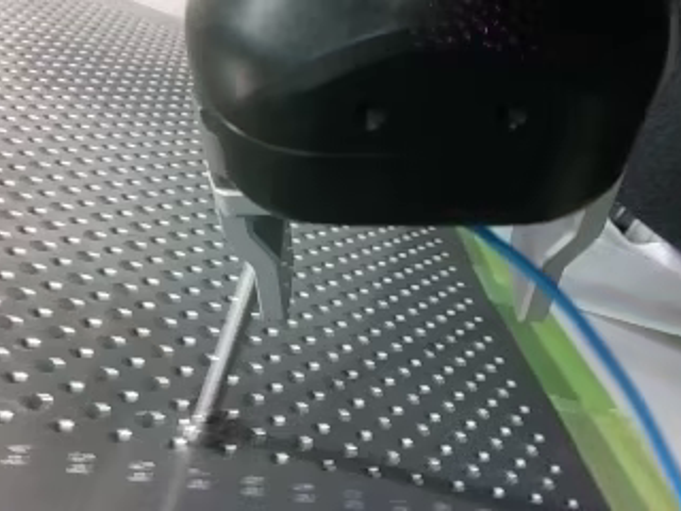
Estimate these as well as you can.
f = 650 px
From the camera's point of view, which is nearer: the spot at (528,392) or the spot at (28,60)? the spot at (528,392)
I'd like to know the distance between the spot at (433,426) and the spot at (528,392). 8 cm
Is it the case that the spot at (179,403) lies farther from the camera than the spot at (309,377)? Return a boolean. false
How much distance separates the camera from the spot at (152,226)? 36 cm
Calculate the distance from the spot at (309,377) to the spot at (28,60). 36 cm
What's the depth of the spot at (433,426) in this frame? 30 cm
Estimate the camera's range to the spot at (460,271). 46 cm
